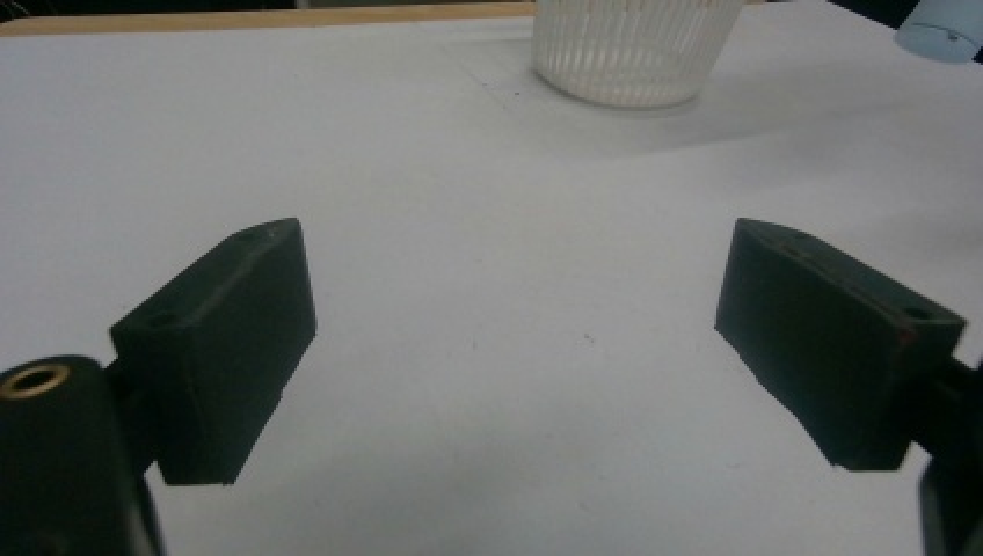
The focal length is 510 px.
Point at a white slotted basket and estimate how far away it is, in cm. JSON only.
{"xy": [627, 52], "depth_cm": 30.0}
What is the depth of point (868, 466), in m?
0.070
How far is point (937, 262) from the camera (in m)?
0.250
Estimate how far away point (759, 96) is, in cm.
38.1
